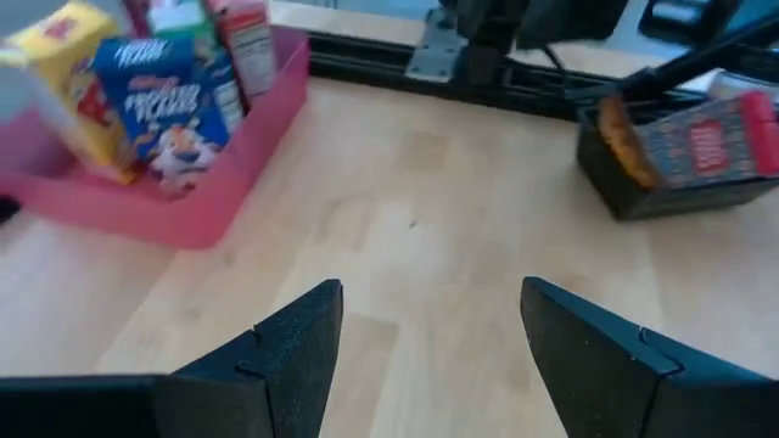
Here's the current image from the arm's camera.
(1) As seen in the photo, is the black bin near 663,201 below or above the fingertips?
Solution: In the photo, the black bin near 663,201 is above the fingertips.
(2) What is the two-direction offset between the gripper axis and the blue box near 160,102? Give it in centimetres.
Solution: The alignment correction needed for the blue box near 160,102 in the end effector's frame is 17.9 centimetres to the left and 4.1 centimetres up.
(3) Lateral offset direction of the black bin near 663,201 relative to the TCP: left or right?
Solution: Easy: right.
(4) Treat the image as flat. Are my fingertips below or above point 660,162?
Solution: In the image, the fingertips are below point 660,162.
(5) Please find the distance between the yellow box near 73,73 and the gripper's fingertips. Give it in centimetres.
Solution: It measures 33.0 centimetres.
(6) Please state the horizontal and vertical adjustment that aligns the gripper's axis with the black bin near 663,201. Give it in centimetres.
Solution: It's 20.6 centimetres to the right and 3.5 centimetres down.
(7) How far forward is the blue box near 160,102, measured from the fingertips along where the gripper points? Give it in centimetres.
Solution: The blue box near 160,102: 19.8 centimetres.
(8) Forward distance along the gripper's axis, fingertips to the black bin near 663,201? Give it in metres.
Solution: 0.204 metres.
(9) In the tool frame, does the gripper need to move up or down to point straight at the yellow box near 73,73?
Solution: Move up.
